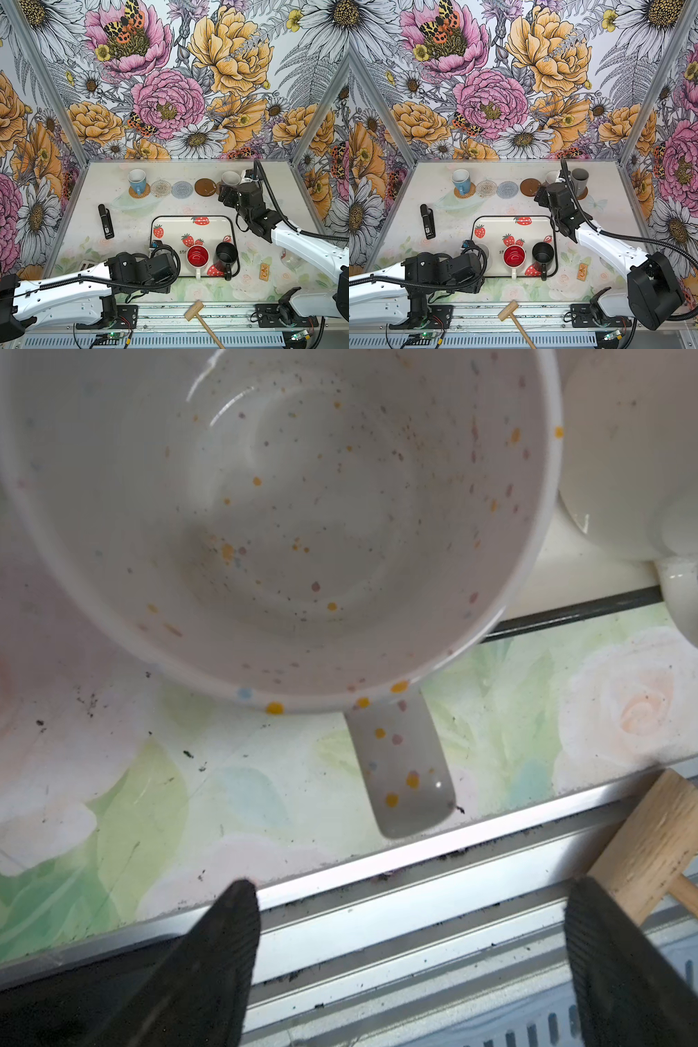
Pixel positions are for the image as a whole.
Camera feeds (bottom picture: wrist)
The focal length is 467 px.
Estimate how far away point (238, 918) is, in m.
0.09
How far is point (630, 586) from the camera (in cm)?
19.5
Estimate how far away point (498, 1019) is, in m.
0.22
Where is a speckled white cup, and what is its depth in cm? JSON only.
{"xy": [271, 458], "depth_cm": 16.0}
